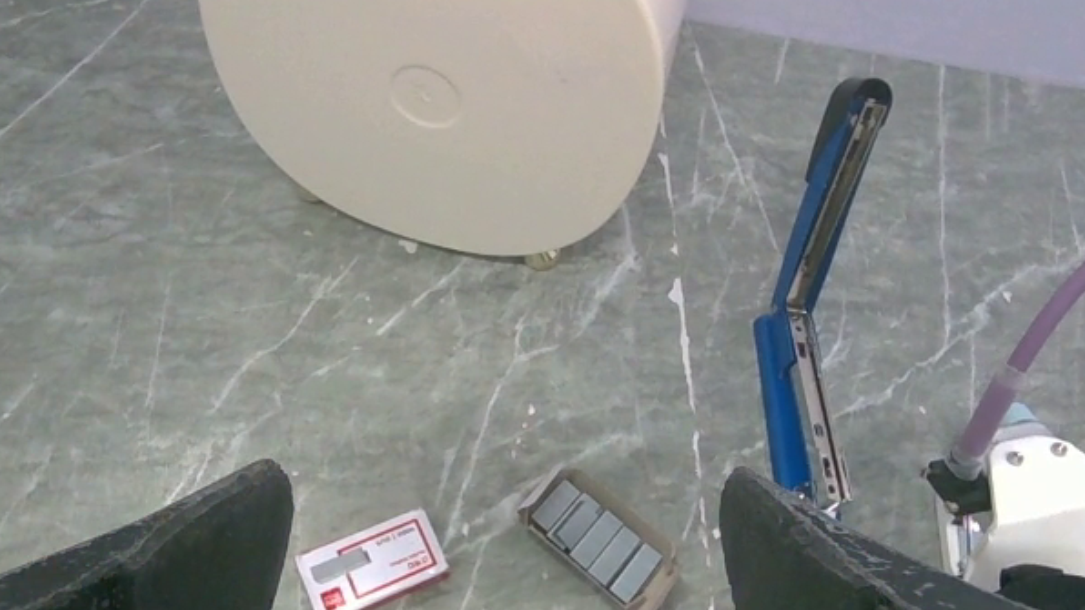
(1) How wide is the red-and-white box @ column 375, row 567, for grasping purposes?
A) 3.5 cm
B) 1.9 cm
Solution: A
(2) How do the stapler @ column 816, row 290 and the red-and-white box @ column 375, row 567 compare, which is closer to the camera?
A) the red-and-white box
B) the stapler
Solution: A
